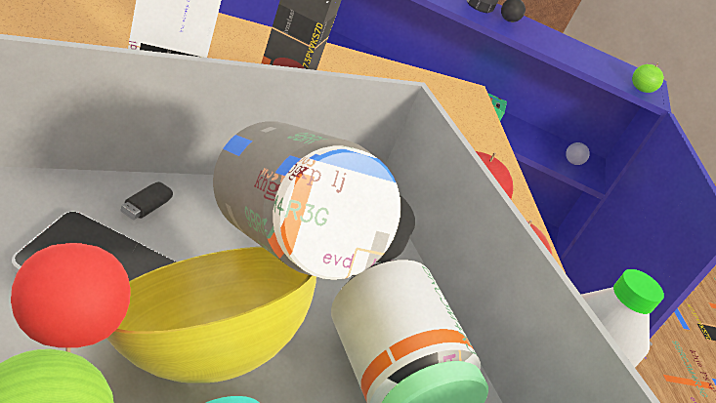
farther object (the jar @ (408, 350) | the plug @ (147, 200)): plug
closer one (the spot at (329, 261), the bowl @ (207, 302)): spot at (329, 261)
the spot at (260, 342) or the spot at (176, 317) farther away: spot at (176, 317)
camera range gap the spot at (697, 360) over the spot at (179, 112) (cm): 168.5
which nearer the spot at (282, 211) vs the spot at (45, 82): spot at (282, 211)
